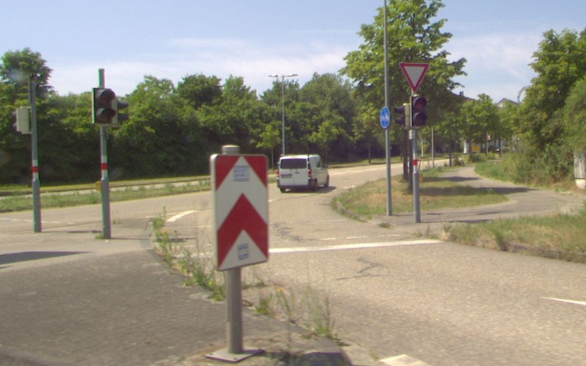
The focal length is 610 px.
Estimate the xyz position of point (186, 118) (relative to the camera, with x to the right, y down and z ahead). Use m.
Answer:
(-10.74, -6.43, 65.59)

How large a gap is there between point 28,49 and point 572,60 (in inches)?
1778

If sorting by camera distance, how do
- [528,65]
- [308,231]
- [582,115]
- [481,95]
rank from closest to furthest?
[308,231] < [582,115] < [528,65] < [481,95]

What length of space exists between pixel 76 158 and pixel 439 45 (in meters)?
40.8

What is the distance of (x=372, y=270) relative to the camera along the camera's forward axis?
8833 millimetres

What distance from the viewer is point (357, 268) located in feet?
29.5

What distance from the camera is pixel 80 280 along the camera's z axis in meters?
8.02

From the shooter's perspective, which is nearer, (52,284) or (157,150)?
(52,284)

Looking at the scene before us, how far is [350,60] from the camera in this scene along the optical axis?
2607 centimetres

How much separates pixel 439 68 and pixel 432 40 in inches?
81.4

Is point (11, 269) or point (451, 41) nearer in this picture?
point (11, 269)

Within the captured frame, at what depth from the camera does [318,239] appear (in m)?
13.0

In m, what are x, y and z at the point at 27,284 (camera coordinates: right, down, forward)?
(-3.09, 1.15, 7.87)

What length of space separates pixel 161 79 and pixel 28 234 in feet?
180

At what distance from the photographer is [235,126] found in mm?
72982

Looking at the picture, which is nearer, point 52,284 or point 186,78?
point 52,284

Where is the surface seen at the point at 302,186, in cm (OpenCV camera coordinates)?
(57, 15, 3062)

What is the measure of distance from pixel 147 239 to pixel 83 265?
181 inches

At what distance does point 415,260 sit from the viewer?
961 cm

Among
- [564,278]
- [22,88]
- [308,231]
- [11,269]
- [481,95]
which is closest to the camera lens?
[564,278]

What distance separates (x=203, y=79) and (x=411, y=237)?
66.5 meters

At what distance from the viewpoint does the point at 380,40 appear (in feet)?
79.7

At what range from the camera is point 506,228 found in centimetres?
1195
